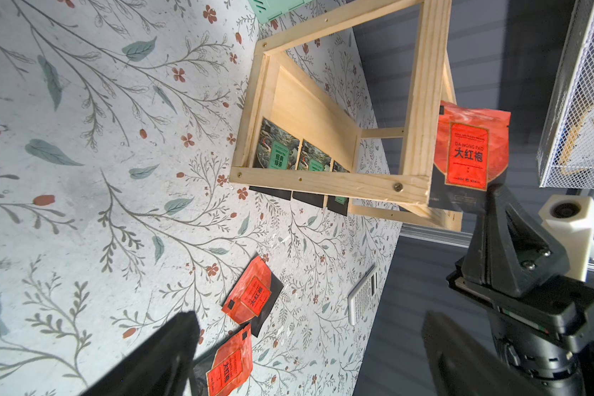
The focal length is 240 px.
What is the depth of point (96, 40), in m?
0.20
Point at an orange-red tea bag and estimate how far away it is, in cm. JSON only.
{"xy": [471, 149], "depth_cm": 20.0}
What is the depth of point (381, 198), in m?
0.18
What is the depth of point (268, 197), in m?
0.36
